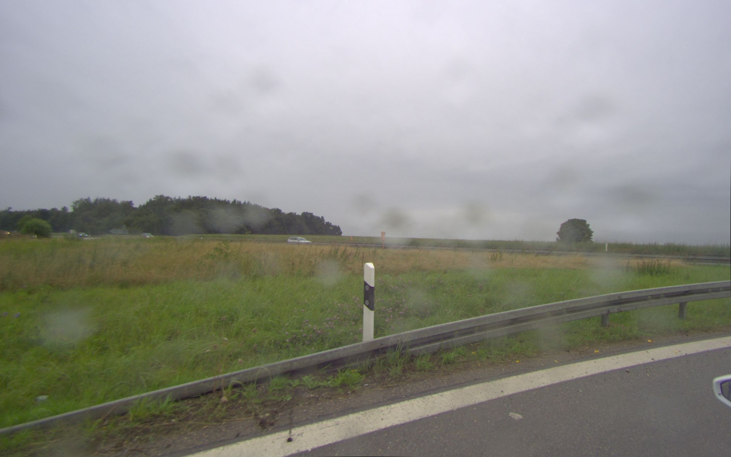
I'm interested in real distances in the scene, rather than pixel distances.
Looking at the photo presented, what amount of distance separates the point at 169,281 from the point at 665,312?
10.2m

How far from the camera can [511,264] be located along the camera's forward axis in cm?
1381

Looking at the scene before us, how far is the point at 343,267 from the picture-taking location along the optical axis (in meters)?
11.9

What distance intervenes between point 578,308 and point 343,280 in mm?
5529

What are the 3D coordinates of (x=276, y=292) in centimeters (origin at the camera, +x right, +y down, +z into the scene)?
(-186, 119, 757)

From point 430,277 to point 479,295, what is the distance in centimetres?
201

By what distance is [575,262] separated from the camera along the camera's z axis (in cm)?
1582

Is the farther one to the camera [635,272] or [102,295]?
[635,272]

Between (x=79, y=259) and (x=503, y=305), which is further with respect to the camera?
(x=79, y=259)

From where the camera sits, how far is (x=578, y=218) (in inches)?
2976

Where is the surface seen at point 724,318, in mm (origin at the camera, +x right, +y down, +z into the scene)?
(6089, 1429, 6404)

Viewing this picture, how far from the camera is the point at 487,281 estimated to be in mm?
9409

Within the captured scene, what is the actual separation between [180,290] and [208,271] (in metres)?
2.88

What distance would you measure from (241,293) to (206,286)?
145 centimetres

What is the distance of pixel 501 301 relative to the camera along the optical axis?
7409 millimetres

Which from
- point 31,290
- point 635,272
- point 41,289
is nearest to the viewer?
point 41,289

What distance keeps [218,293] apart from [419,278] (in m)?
4.96

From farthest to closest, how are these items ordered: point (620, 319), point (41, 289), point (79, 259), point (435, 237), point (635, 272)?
point (435, 237) > point (635, 272) > point (79, 259) > point (41, 289) > point (620, 319)

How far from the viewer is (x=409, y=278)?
935 centimetres

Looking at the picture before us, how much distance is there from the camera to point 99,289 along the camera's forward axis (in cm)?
781

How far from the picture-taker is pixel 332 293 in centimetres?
794

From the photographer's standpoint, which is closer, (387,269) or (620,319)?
(620,319)

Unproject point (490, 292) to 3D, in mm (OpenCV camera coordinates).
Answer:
(2457, 1187, 7532)
